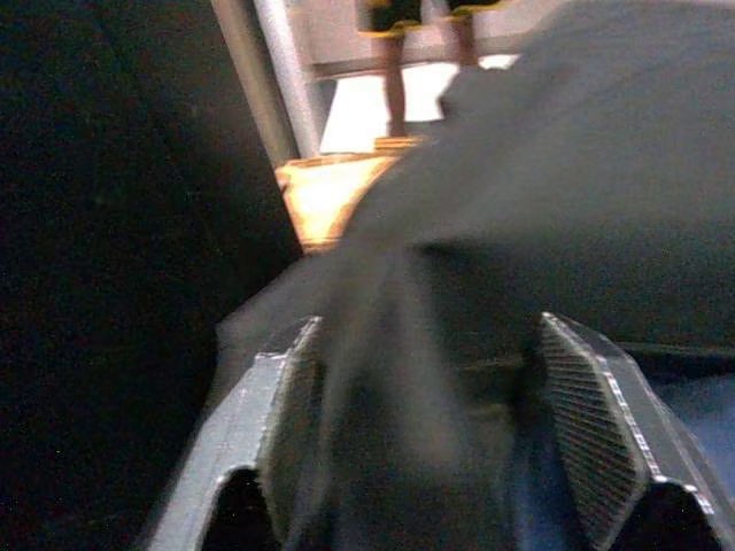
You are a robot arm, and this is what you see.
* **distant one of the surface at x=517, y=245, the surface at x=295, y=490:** the surface at x=517, y=245
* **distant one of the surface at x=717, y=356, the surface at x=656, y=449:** the surface at x=717, y=356
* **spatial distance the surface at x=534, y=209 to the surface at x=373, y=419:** 6.1 centimeters
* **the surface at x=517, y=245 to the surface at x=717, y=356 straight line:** 5.8 centimeters
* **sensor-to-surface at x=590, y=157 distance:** 11.7 centimeters
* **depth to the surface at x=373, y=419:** 10.2 centimeters
